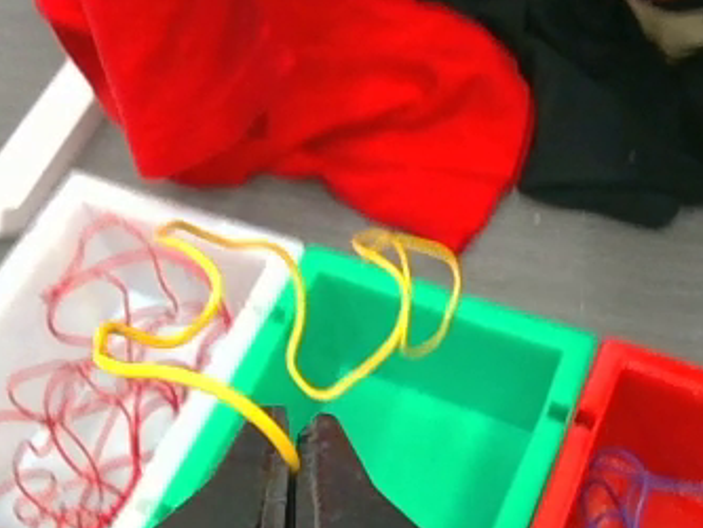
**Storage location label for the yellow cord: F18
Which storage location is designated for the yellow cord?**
F18

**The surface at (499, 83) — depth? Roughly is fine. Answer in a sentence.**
The depth is 48 cm.

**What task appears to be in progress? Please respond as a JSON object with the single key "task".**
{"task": "sorting cords into bins by colour"}

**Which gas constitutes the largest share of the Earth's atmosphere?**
Nitrogen

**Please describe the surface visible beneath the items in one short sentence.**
The items rest on a flat grey surface.

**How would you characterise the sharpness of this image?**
Somewhat soft and blurry

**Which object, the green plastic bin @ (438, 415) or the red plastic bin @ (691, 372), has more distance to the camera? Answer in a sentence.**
My answer is the green plastic bin.

